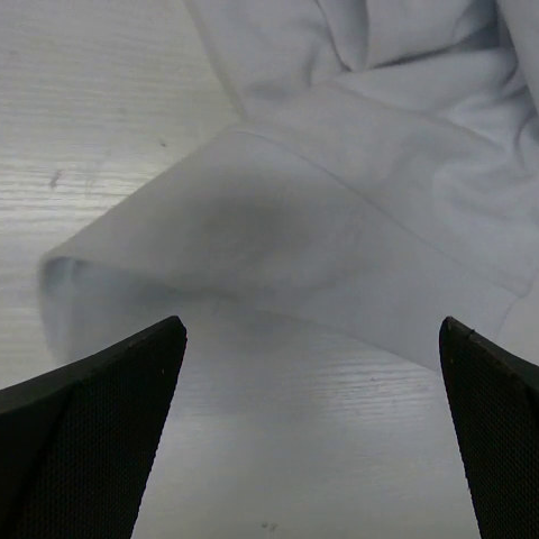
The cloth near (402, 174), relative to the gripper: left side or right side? Right
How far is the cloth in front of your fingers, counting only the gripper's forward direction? 4.5 in
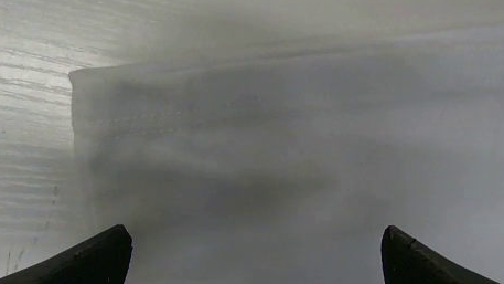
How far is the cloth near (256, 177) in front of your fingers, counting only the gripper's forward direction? 1.1 in
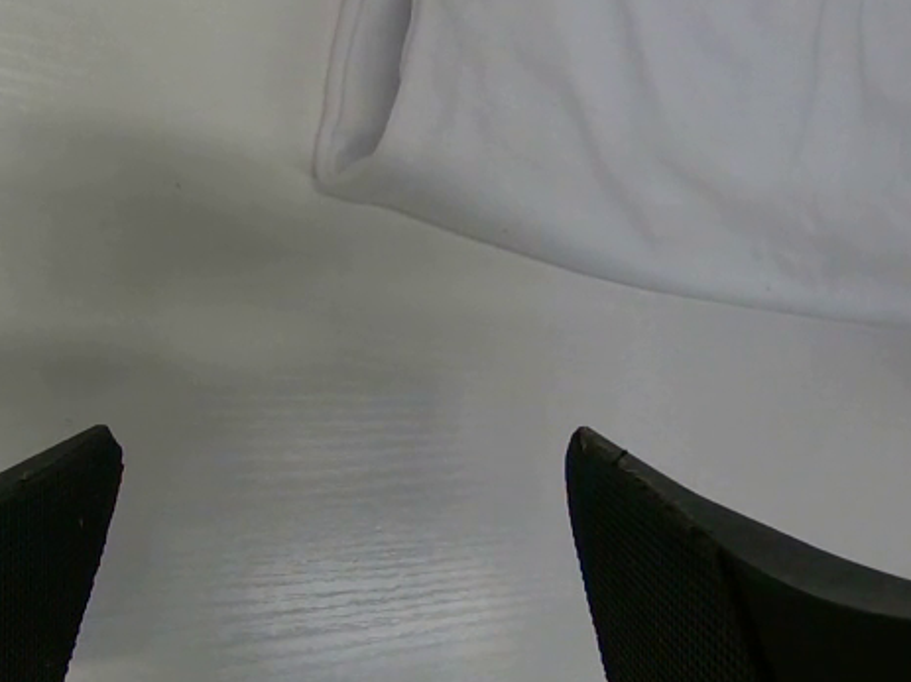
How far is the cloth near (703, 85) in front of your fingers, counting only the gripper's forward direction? 5.4 in
